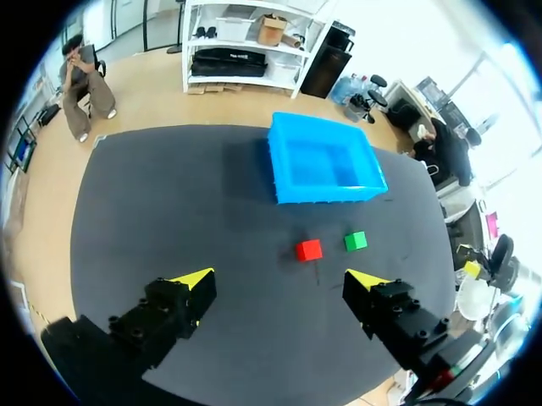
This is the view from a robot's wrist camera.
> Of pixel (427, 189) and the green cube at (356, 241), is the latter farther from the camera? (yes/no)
No.
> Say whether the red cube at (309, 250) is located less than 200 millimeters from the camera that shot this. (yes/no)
No.
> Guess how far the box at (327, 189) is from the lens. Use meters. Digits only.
0.269
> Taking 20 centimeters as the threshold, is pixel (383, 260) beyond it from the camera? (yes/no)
Yes.
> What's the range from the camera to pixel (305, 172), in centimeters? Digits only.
35.3
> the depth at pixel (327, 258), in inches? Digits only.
11.9
